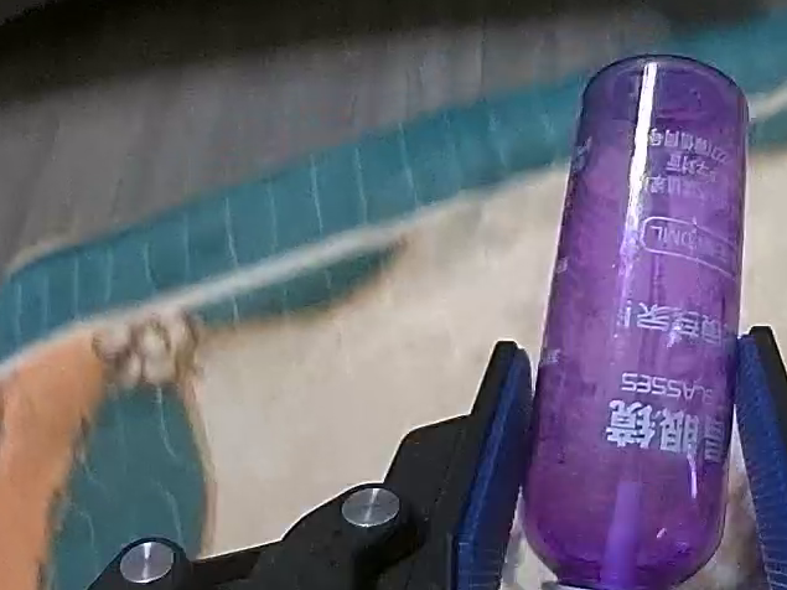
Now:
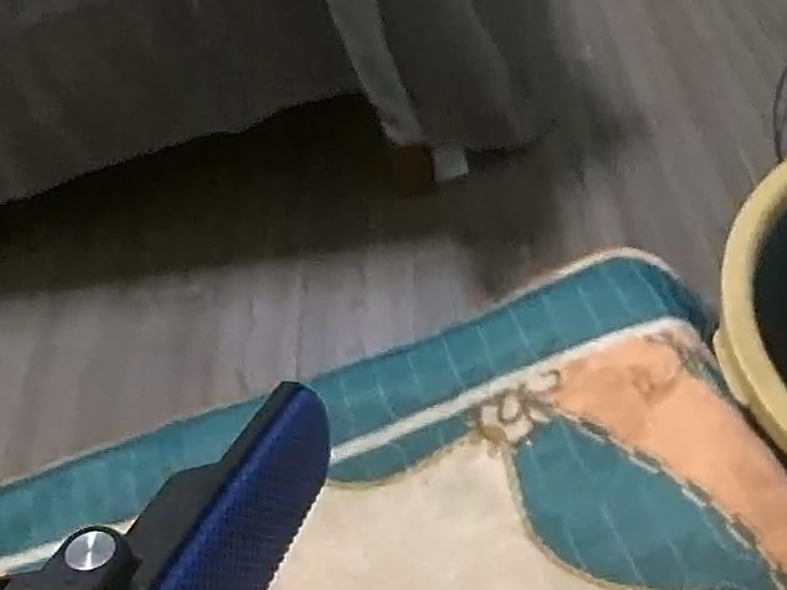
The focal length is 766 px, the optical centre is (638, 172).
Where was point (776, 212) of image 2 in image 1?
out of view
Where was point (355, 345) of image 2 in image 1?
hidden
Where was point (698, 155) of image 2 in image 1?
out of view
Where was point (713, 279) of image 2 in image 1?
out of view
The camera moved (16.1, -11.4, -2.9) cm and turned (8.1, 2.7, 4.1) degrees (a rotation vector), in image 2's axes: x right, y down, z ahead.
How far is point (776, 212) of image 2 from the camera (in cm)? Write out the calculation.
Same point in image 1: out of view, so can't triangulate
Estimated depth ≈ 40.8 cm
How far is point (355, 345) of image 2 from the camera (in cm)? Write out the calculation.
Same point in image 1: hidden, so can't triangulate
Estimated depth ≈ 66.1 cm
